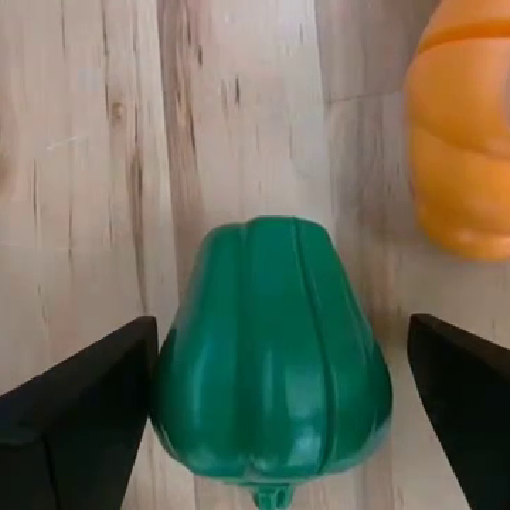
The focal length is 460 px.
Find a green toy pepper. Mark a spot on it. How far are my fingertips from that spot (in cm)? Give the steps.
Where the fingertips would meet: pixel (290, 334), depth ≈ 10.9 cm
Green toy pepper: pixel (272, 403), depth ≈ 7.9 cm
Forward = object depth - fingertip depth = 7.9 - 10.9 = -3.0 cm
Right of the fingertips ≈ -0.6 cm
Down from the fingertips ≈ 0.7 cm
Total distance = √(forward² + right² + down²) = √((-3.0)² + (-0.6)² + 0.7²) = 3.1 cm
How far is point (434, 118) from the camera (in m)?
0.089
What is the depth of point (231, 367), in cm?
8.3
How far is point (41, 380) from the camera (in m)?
0.072
